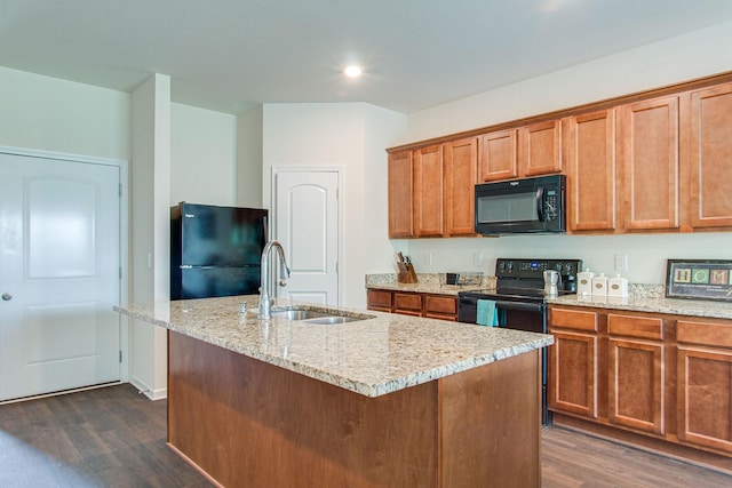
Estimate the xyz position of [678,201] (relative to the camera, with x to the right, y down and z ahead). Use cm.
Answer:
(197, -27, 291)

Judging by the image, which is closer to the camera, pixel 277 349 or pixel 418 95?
pixel 277 349

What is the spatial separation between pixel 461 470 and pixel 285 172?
3.54m

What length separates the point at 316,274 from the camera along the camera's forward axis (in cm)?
446

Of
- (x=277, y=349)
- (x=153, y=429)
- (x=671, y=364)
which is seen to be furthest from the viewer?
(x=153, y=429)

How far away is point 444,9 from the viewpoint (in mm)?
2762

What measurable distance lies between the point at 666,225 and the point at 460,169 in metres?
1.68

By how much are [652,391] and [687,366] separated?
0.26m

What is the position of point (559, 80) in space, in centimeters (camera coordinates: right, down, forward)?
(157, -132, 374)

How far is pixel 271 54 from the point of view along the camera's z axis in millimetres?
3410

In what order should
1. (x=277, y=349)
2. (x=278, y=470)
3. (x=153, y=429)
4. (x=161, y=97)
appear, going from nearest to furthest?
1. (x=277, y=349)
2. (x=278, y=470)
3. (x=153, y=429)
4. (x=161, y=97)

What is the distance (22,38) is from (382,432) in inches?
140

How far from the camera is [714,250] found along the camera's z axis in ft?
9.75

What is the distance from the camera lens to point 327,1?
105 inches

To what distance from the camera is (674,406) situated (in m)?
2.66

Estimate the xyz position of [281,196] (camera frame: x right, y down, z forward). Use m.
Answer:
(-0.82, -0.47, 4.49)

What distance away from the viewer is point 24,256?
382 centimetres

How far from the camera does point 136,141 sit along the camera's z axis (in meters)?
4.20

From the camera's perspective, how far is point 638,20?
2.89 m

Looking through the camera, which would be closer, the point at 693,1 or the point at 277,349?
the point at 277,349

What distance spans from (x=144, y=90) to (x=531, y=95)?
3.34m

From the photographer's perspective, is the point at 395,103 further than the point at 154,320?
Yes

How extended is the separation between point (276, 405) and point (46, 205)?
322 cm
